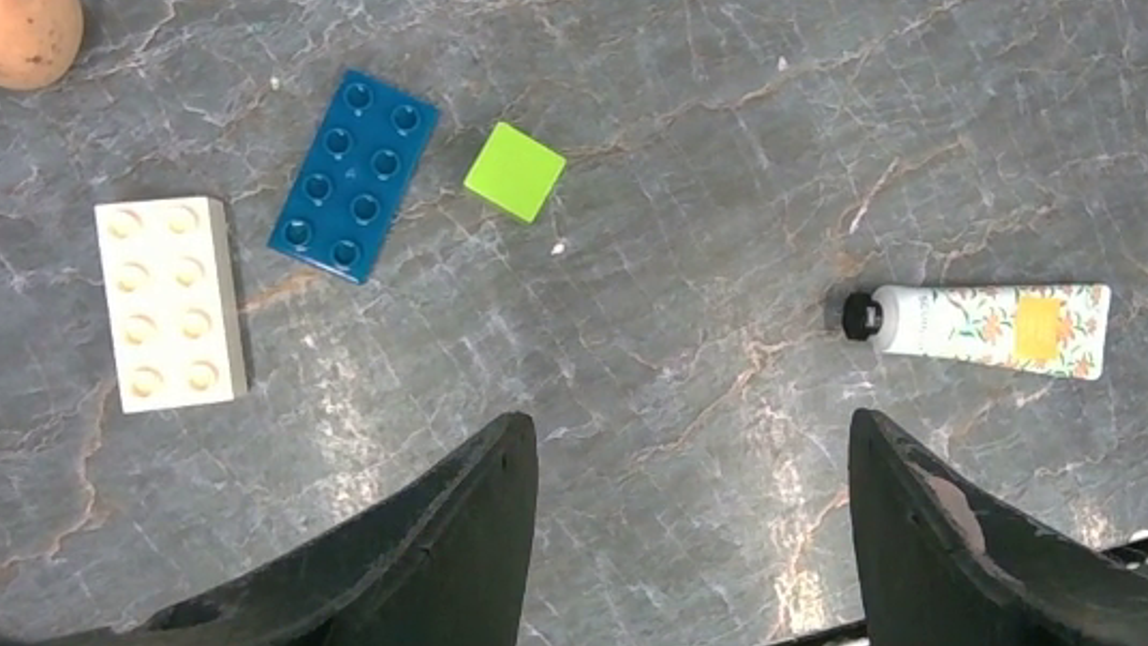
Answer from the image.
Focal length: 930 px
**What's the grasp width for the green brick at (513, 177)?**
My estimate is 2.5 centimetres.

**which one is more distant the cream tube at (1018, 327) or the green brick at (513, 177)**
The more distant is the cream tube.

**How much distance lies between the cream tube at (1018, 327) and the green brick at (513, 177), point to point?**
Just about 19.4 centimetres.

